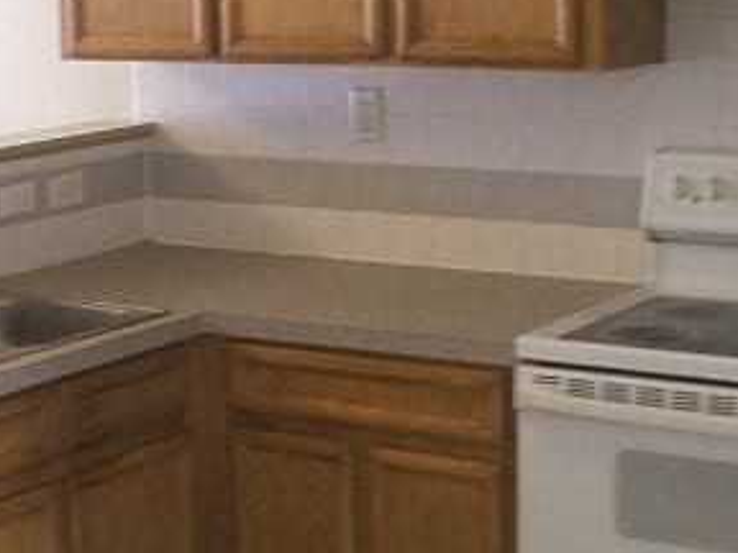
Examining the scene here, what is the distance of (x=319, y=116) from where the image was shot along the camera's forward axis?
4.19 m

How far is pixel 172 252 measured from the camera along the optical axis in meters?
4.35

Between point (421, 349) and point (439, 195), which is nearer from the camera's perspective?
point (421, 349)

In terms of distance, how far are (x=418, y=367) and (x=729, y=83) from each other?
0.86m

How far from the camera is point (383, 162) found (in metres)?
4.12

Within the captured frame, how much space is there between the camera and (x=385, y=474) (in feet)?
11.6

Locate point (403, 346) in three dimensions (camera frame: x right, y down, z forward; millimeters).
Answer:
(64, 131, 3460)

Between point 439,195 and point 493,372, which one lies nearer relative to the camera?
point 493,372

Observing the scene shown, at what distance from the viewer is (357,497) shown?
3.59 m

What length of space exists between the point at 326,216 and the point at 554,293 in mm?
651

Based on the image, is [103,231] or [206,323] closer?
[206,323]

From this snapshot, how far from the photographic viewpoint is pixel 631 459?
3.23m

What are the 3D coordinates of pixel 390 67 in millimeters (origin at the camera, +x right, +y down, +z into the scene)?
(44, -422, 3769)

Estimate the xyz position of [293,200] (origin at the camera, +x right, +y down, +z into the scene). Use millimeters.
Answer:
(-173, -172, 4246)

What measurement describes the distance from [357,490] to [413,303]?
39cm

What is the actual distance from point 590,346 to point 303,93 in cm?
122

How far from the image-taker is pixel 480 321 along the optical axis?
3.52 metres

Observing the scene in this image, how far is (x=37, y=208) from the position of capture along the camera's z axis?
163 inches

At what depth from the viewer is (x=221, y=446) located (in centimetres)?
373

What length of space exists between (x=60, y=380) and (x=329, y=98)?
1.09 meters

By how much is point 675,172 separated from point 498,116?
1.46 ft
